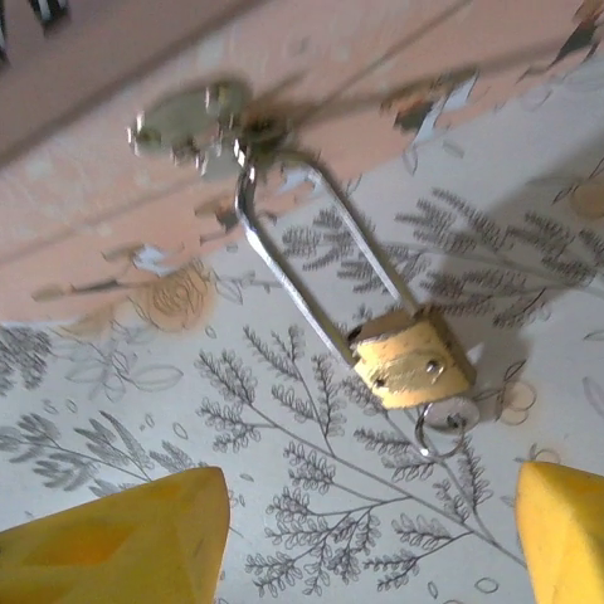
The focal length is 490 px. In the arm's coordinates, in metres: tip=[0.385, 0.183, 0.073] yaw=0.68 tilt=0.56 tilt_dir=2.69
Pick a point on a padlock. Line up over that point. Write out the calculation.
Padlock: pixel (409, 359)
Going straight down, the gripper lands at: (419, 428)
Gap right in the picture ≈ 0.001 m
Gap up in the picture ≈ 0.022 m
Picture right, in the arm's axes = (cos(yaw), sin(yaw)) = (cos(0.68), sin(0.68)) = (0.778, 0.629)
Picture up, in the arm's axes = (-sin(yaw), cos(yaw)) = (-0.629, 0.778)
Move = gap right × picture right + gap up × picture up = 0.001 × (0.778, 0.629) + 0.022 × (-0.629, 0.778) = (-0.013, 0.018) m
Target = tip + move = (0.385, 0.183) + (-0.013, 0.018) = (0.372, 0.201) m
Distance to move = √((-0.013)² + 0.018²) = 0.022 m
Lined up to begin with (within 0.02 m)? 0.022 ≥ 0.02, so no
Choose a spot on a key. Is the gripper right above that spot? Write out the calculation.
Key: pixel (447, 419)
Going straight down, the gripper lands at: (419, 428)
Gap right in the picture ≈ 0.009 m
Gap up in the picture ≈ 0.003 m
Picture right, in the arm's axes = (cos(yaw), sin(yaw)) = (cos(0.68), sin(0.68)) = (0.778, 0.629)
Picture up, in the arm's axes = (-sin(yaw), cos(yaw)) = (-0.629, 0.778)
Move = gap right × picture right + gap up × picture up = 0.009 × (0.778, 0.629) + 0.003 × (-0.629, 0.778) = (0.005, 0.008) m
Target = tip + move = (0.385, 0.183) + (0.005, 0.008) = (0.390, 0.191) m
Distance to move = √(0.005² + 0.008²) = 0.009 m
Lined up (within 0.02 m)? 0.009 < 0.02, so yes
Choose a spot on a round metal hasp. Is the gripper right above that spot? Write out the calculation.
Round metal hasp: pixel (196, 122)
Going straight down, the gripper lands at: (419, 428)
Gap right in the picture ≈ -0.028 m
Gap up in the picture ≈ 0.069 m
Picture right, in the arm's axes = (cos(yaw), sin(yaw)) = (cos(0.68), sin(0.68)) = (0.778, 0.629)
Picture up, in the arm's axes = (-sin(yaw), cos(yaw)) = (-0.629, 0.778)
Move = gap right × picture right + gap up × picture up = -0.028 × (0.778, 0.629) + 0.069 × (-0.629, 0.778) = (-0.065, 0.036) m
Target = tip + move = (0.385, 0.183) + (-0.065, 0.036) = (0.320, 0.219) m
Distance to move = √((-0.065)² + 0.036²) = 0.074 m
Lined up (within 0.02 m)? 0.074 ≥ 0.02, so no
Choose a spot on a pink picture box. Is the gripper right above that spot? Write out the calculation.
Pink picture box: pixel (149, 76)
Going straight down, the gripper lands at: (419, 428)
Gap right in the picture ≈ -0.028 m
Gap up in the picture ≈ 0.070 m
Picture right, in the arm's axes = (cos(yaw), sin(yaw)) = (cos(0.68), sin(0.68)) = (0.778, 0.629)
Picture up, in the arm's axes = (-sin(yaw), cos(yaw)) = (-0.629, 0.778)
Move = gap right × picture right + gap up × picture up = -0.028 × (0.778, 0.629) + 0.070 × (-0.629, 0.778) = (-0.066, 0.037) m
Target = tip + move = (0.385, 0.183) + (-0.066, 0.037) = (0.319, 0.220) m
Distance to move = √((-0.066)² + 0.037²) = 0.076 m
Lined up (within 0.02 m)? 0.076 ≥ 0.02, so no
